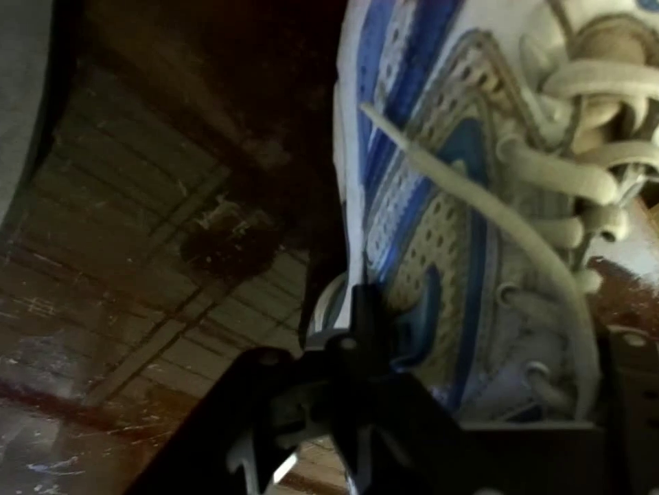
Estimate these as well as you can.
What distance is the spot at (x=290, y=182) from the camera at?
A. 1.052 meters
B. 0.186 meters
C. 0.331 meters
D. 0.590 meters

B

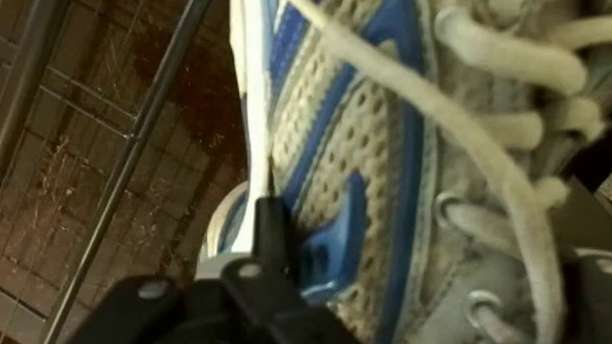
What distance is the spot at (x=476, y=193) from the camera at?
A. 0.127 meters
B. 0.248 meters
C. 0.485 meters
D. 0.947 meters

A

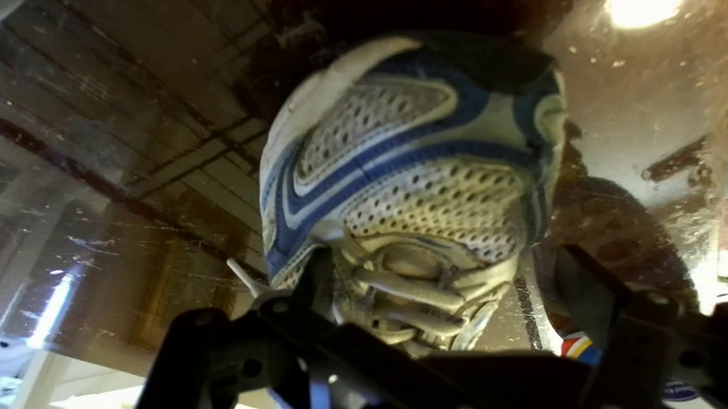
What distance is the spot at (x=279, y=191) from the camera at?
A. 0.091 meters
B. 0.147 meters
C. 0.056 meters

B

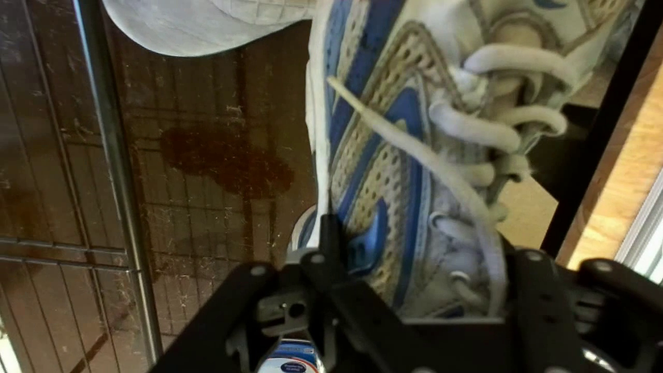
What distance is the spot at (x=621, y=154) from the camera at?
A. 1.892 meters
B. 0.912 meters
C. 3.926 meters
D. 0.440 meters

D

